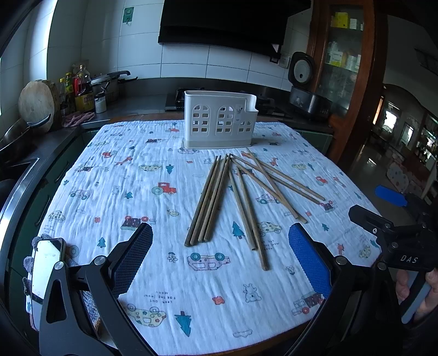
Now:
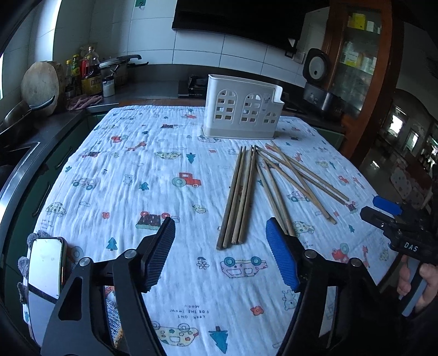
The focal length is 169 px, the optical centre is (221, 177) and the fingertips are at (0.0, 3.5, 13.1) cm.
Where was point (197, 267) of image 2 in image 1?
[168, 260]
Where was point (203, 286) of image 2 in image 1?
[171, 275]
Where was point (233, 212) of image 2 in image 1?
[201, 214]
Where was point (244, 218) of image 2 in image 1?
[211, 219]
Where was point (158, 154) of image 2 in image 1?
[141, 167]
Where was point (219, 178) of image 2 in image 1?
[193, 185]
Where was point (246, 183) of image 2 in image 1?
[216, 189]
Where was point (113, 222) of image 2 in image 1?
[103, 225]
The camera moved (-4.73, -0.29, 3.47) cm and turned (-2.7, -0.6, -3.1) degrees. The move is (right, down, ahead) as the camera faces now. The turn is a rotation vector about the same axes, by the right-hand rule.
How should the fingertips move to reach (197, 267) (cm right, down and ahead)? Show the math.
In image 1: (168, 260)
Lens distortion: too large to triangulate
Depth ~ 16.6 cm
Right of the camera ~ -2.6 cm
Down from the camera ~ 9.9 cm
Offset = (right, down, depth) - fingertips = (-2.6, 9.9, 16.6) - (0.0, 3.5, 13.1) = (-2.6, 6.4, 3.5) cm
Is that point where the fingertips would close? no
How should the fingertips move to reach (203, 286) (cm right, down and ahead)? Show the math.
In image 1: (171, 275)
Lens distortion: too large to triangulate
Depth ~ 15.0 cm
Right of the camera ~ -1.9 cm
Down from the camera ~ 11.4 cm
Offset = (right, down, depth) - fingertips = (-1.9, 11.4, 15.0) - (0.0, 3.5, 13.1) = (-1.9, 7.9, 1.9) cm
Is that point where the fingertips would close? no
